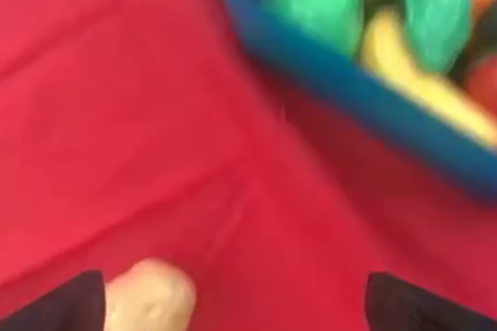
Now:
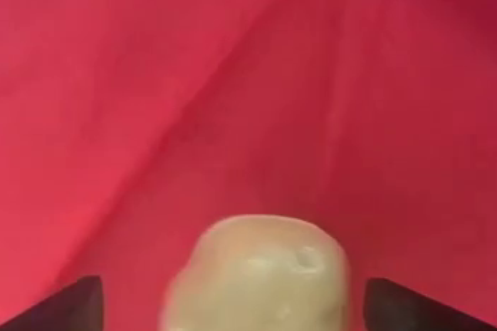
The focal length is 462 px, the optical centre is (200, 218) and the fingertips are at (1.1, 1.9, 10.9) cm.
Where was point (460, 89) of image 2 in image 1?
[280, 247]
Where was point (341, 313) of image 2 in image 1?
[183, 318]
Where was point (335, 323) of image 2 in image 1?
[179, 321]
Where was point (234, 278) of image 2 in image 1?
[141, 284]
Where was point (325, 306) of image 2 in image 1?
[176, 310]
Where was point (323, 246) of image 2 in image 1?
[187, 284]
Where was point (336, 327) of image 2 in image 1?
[178, 324]
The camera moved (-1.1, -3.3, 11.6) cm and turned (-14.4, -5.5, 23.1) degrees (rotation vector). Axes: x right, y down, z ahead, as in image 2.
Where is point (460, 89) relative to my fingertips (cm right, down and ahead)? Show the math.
In image 1: (280, 247)
Lens distortion: small
With the camera's turn undone = (280, 247) rotated by (14.4, 5.5, -23.1) degrees = (310, 87)
Disparity in x = 310 - 460 = -150 px
Pixels from centre = 310 - 200 = 110 px
Depth = (focal length * move right - pixels from centre * move ahead) / disparity = (462 * (-1.1) - 110 * 11.6) / (-150) = (-508.2 - 1276) / (-150) = -1784.2 / (-150) = 11.9 cm
Right of the camera = (x - centre x) * depth / focal length = (460 - 200) * 11.9 / 462 = 6.7 cm
Down from the camera = (y - centre y) * depth / focal length = (89 - 218) * 11.9 / 462 = -3.3 cm
From the fingertips = (right, down, depth) - fingertips = (6.7, -3.3, 11.9) - (1.1, 1.9, 10.9) = (5.6, -5.2, 1.0) cm
Is that point where the fingertips would close? no
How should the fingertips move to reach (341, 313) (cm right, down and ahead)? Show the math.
In image 1: (183, 318)
Lens distortion: small
With the camera's turn undone = (183, 318) rotated by (14.4, 5.5, -23.1) degrees = (243, 193)
Disparity in y = 193 - 313 = -120 px
Pixels from centre = 193 - 218 = -25 px
Depth = (focal length * move down - pixels from centre * move ahead) / disparity = (462 * (-3.3) - (-25) * 11.6) / (-120) = (-1524.6 - (-290)) / (-120) = -1234.6 / (-120) = 10.3 cm
Right of the camera = (x - centre x) * depth / focal length = (341 - 200) * 10.3 / 462 = 3.1 cm
Down from the camera = (y - centre y) * depth / focal length = (313 - 218) * 10.3 / 462 = 2.1 cm
From the fingertips = (right, down, depth) - fingertips = (3.1, 2.1, 10.3) - (1.1, 1.9, 10.9) = (2.0, 0.2, -0.6) cm
Is that point where the fingertips would close? maybe
